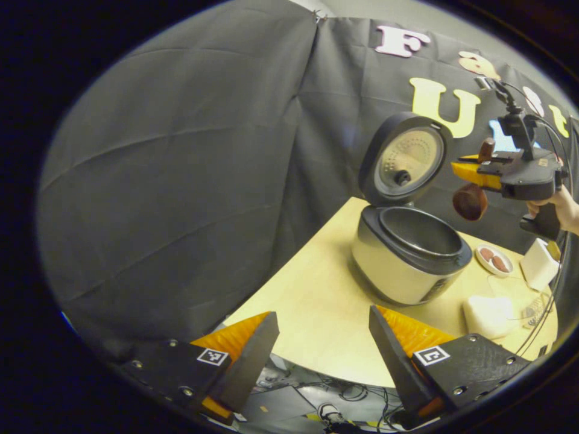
1. distance from camera to the open rice cooker at (410, 253) (millimeters)?
About 290 millimetres.
2. Depth estimate for the surface at (201, 281), please. Report lengths in millimeters.
About 760 millimetres.
3. How far back from the lens is the table at (322, 307) (millimeters)?
Close to 357 millimetres.
4. Measured from the camera, is the lid at (406, 158) farther than the wooden spoon at (471, 199)?
yes
